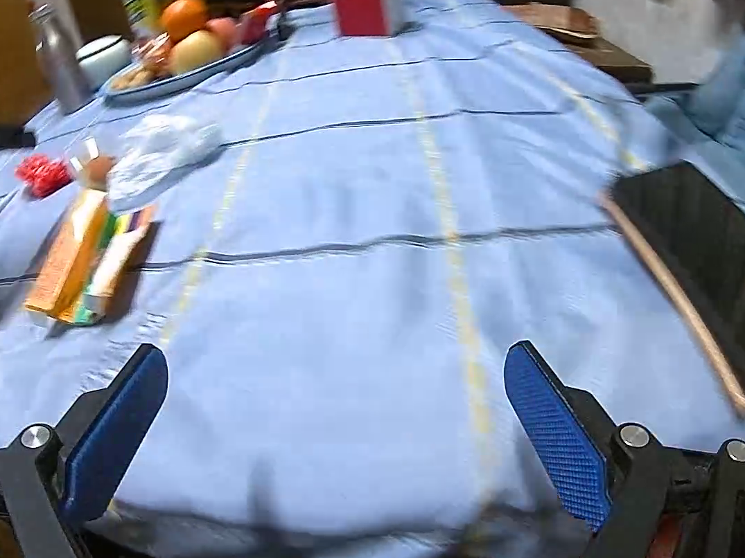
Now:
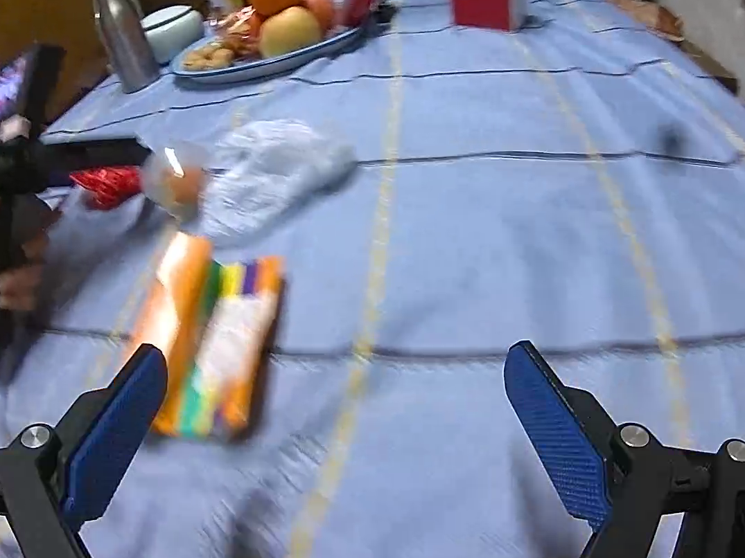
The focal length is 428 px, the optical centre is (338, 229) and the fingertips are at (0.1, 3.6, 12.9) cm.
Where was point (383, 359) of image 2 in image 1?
[215, 260]
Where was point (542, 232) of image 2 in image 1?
[358, 173]
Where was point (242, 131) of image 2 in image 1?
[140, 126]
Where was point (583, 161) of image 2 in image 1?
[410, 123]
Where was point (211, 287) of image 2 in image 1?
[107, 231]
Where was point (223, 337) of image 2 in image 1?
[109, 258]
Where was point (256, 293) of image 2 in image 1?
[136, 229]
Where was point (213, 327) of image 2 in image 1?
[105, 255]
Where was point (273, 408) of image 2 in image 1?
[137, 299]
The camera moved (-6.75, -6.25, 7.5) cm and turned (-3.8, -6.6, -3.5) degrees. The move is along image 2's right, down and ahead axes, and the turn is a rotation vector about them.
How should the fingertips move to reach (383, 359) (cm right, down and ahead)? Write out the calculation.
In image 1: (215, 260)
Lens distortion: small
Without the rotation = (215, 260) rotated by (3.8, 6.6, 3.5) degrees = (266, 225)
Shift in y = 225 - 359 = -134 px
Pixels from centre = 225 - 229 = -4 px
Depth = (focal length · move down - pixels from centre · move ahead) / shift = (428 · (-6.25) - (-4) · 7.5) / (-134) = (-2675 - (-30)) / (-134) = -2645 / (-134) = 19.7 cm
Right of the camera ≈ 2.2 cm
Down from the camera ≈ 6.3 cm
From the fingertips = (right, down, depth) - fingertips = (2.2, 6.3, 19.7) - (0.1, 3.6, 12.9) = (2.1, 2.7, 6.8) cm
Is that point where the fingertips would close? no
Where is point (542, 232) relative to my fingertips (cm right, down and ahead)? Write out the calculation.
In image 1: (358, 173)
Lens distortion: too large to triangulate
Depth ≈ 23.2 cm
Right of the camera ≈ 12.0 cm
Down from the camera ≈ 0.2 cm
From the fingertips = (right, down, depth) - fingertips = (12.0, 0.2, 23.2) - (0.1, 3.6, 12.9) = (11.9, -3.4, 10.3) cm
Is that point where the fingertips would close? no
